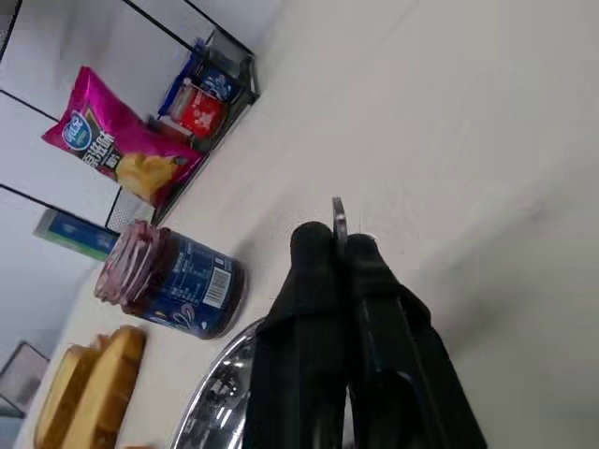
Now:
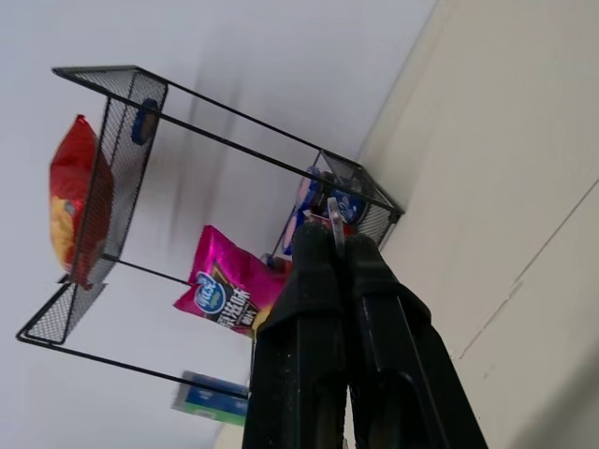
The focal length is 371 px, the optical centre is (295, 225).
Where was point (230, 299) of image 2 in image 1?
[96, 140]
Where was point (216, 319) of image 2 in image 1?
[82, 156]
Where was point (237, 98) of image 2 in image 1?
out of view
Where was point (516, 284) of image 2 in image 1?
[283, 152]
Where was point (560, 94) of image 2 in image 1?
[360, 22]
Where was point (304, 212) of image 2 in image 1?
[184, 80]
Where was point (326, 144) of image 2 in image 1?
[226, 24]
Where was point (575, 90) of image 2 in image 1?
[366, 21]
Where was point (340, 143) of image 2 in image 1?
[240, 28]
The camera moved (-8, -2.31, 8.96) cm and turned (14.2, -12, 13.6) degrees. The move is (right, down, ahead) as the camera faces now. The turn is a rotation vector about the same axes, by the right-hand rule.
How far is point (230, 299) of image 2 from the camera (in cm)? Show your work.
In image 1: (96, 140)
Lens distortion: small
Corrected for the turn = (96, 140) rotated by (-14.2, 12, -13.6) degrees = (186, 272)
Shift in x = 186 − 230 = -44 px
Pixels from centre = 186 − 295 = -109 px
Depth = (focal length × move right − pixels from centre × move ahead) ÷ shift = (371 × (-8) − (-109) × 8.96) ÷ (-44) = (-2968 − (-976.64)) ÷ (-44) = -1991.36 ÷ (-44) = 45.3 cm
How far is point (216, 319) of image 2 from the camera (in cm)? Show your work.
In image 1: (82, 156)
Lens distortion: small
Corrected for the turn = (82, 156) rotated by (-14.2, 12, -13.6) degrees = (176, 289)
Shift in x = 176 − 216 = -40 px
Pixels from centre = 176 − 295 = -119 px
Depth = (focal length × move right − pixels from centre × move ahead) ÷ shift = (371 × (-8) − (-119) × 8.96) ÷ (-40) = (-2968 − (-1066.24)) ÷ (-40) = -1901.76 ÷ (-40) = 47.5 cm
